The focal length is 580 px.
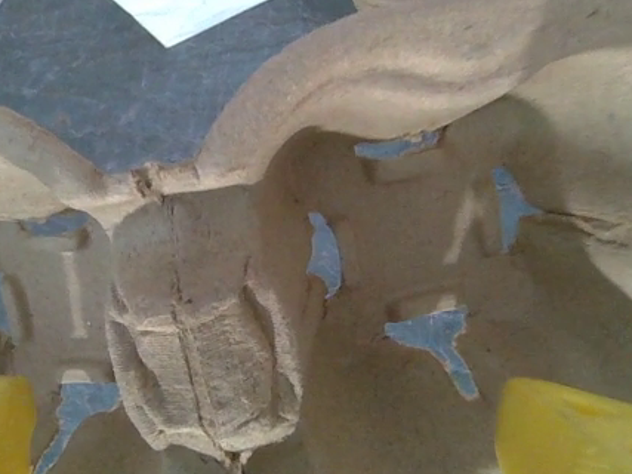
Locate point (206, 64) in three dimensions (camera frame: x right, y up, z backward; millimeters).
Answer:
(-87, 137, -443)

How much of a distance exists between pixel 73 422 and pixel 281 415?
0.365 metres

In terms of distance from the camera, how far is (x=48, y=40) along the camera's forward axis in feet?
1.695

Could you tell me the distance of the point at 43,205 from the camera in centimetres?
11.4

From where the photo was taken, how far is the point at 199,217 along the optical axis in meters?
0.096

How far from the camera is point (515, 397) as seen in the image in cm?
9.3

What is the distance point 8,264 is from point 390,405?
10.6 cm

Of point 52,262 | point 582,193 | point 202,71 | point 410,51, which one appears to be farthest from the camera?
point 202,71

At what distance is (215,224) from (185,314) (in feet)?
0.051

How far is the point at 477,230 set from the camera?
0.460ft

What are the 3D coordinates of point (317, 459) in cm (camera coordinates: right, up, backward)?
(0.0, -4.5, -12.2)

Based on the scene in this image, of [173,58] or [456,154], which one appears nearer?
[456,154]

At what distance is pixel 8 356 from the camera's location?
0.158 metres

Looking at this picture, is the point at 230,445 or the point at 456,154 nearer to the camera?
the point at 230,445

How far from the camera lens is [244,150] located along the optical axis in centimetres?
8.8

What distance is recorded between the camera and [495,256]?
0.469 ft

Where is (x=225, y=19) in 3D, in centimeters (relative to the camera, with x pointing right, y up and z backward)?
(-7.2, 17.4, -44.6)

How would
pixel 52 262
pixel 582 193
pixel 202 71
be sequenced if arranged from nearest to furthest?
1. pixel 582 193
2. pixel 52 262
3. pixel 202 71

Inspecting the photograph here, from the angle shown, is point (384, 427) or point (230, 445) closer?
point (230, 445)

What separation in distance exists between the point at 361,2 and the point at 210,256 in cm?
27.0

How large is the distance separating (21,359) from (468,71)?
13.8cm

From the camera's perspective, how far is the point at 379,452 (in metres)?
0.127
